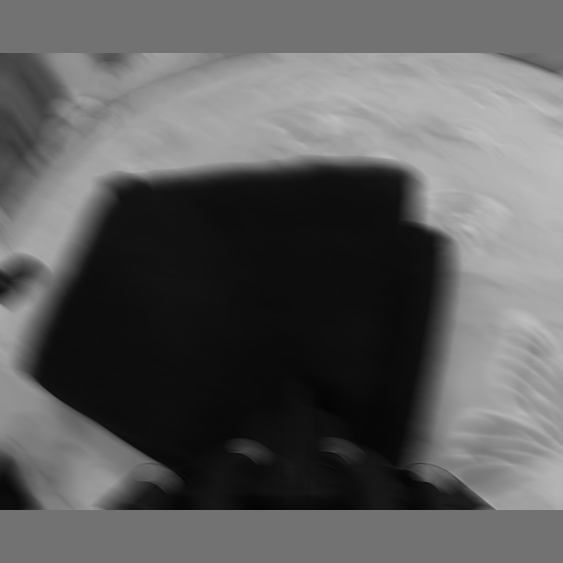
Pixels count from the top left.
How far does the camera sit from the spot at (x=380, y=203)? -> approx. 0.182 meters
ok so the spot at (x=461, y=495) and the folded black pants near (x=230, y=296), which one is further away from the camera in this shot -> the folded black pants near (x=230, y=296)
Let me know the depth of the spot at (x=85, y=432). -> approx. 0.173 meters
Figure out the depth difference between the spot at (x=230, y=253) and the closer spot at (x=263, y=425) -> approx. 0.099 meters
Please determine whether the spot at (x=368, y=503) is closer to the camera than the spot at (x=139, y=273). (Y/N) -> Y
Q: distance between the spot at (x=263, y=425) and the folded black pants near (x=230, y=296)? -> approx. 0.094 meters
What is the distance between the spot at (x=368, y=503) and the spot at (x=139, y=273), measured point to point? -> approx. 0.208 meters
